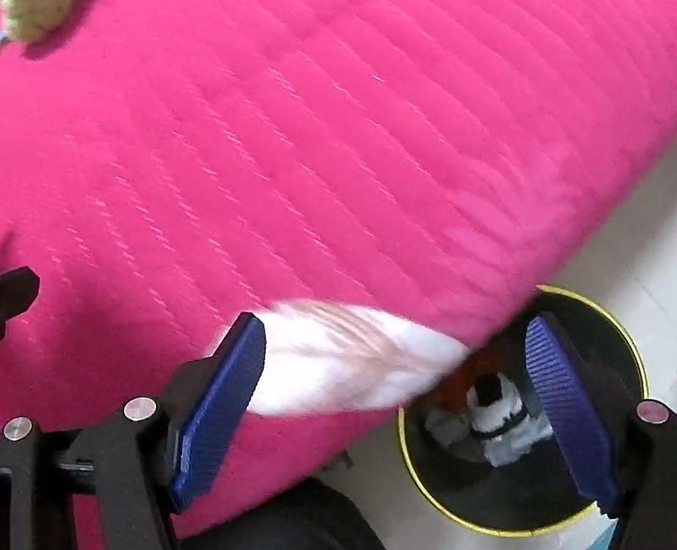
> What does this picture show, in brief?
A gripper with blue pads is around a crumpled white piece at the edge of a pink quilted surface, with a bin on the floor beside it.
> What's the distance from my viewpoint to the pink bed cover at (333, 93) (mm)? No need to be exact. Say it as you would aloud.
One hundred eighty-eight millimetres.
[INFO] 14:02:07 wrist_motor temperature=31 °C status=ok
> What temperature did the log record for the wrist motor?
31 °C
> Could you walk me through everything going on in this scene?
A gripper with blue ribbed pads is positioned around a blurry, crumpled white tissue-like piece at the edge of a bright pink quilted cover. Below the edge, a round black bin with a yellow rim stands on a pale floor with some rubbish inside. Part of a fuzzy yellow-green object shows in the top left corner.
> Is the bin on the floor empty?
No, it has rubbish in it.
